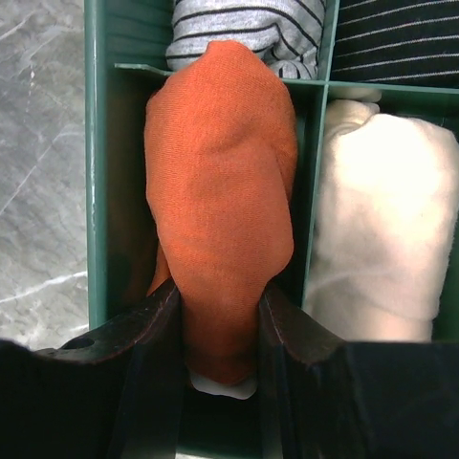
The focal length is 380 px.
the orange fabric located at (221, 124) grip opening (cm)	4
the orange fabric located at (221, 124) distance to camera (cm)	10
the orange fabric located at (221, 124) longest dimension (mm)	101
